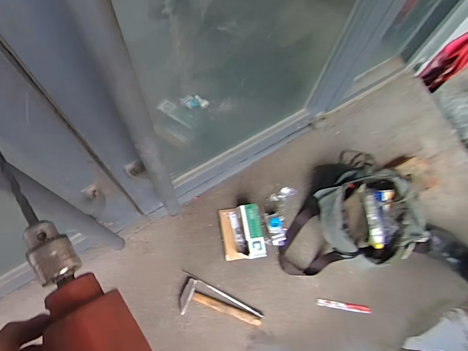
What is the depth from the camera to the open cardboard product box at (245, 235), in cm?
101.3
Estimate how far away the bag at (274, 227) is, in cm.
94.8
